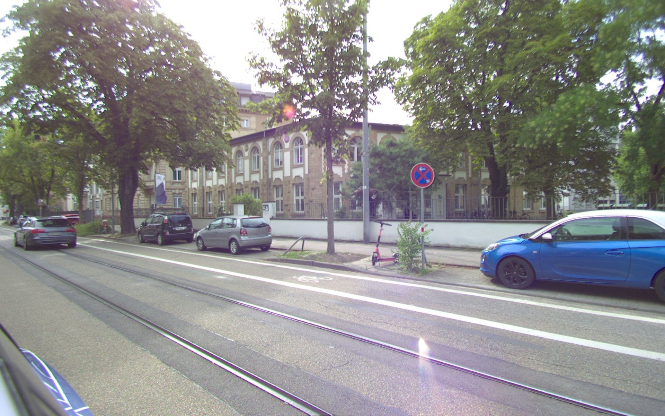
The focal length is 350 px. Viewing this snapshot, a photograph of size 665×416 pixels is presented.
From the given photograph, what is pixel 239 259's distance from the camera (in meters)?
11.8

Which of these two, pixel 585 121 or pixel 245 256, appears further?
pixel 585 121

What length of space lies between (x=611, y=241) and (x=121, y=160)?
24.6 meters

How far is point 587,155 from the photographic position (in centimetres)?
1564

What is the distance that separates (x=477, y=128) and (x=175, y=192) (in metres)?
39.2

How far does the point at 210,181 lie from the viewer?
3541 centimetres

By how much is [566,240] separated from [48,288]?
10065 mm

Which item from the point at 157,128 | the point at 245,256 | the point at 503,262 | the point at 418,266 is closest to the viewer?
the point at 503,262

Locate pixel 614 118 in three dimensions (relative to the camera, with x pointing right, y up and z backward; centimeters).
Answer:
(1223, 364, -1471)

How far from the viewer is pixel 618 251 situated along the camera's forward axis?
5664mm

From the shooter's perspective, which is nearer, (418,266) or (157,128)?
(418,266)

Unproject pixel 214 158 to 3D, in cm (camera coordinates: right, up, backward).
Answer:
(-622, 262, -1915)

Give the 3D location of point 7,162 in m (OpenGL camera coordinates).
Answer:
(-36.58, 4.98, -39.54)

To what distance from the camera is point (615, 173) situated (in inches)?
620

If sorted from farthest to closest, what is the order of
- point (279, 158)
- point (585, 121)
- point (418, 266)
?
point (279, 158) > point (585, 121) > point (418, 266)

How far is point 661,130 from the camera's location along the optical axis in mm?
13505

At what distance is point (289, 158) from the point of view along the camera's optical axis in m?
27.3

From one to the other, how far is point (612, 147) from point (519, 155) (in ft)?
13.8

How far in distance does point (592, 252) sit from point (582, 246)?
0.18 m

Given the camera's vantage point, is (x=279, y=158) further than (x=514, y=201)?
No

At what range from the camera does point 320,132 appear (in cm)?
1089

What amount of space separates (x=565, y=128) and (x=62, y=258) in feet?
66.7

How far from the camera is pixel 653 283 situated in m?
5.40
